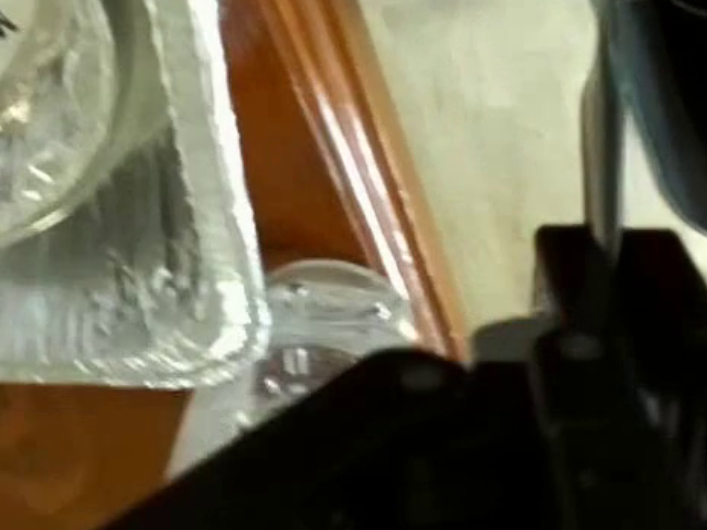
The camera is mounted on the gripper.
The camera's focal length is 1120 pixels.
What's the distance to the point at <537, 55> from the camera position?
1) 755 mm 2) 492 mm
2

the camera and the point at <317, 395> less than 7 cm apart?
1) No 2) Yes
1

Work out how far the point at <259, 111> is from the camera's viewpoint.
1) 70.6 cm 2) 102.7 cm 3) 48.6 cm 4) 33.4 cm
4

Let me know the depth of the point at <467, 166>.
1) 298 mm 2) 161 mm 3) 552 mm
3

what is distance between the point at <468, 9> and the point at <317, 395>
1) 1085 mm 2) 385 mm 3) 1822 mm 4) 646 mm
2

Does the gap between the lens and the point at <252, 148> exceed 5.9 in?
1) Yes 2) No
1

